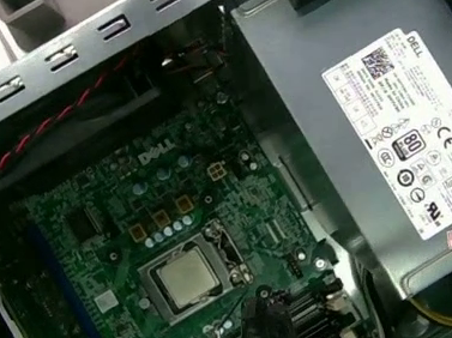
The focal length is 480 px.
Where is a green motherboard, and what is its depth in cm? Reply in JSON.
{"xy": [133, 259], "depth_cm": 32.3}
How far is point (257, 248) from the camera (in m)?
0.325
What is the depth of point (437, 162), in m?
0.189
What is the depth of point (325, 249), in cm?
33.5
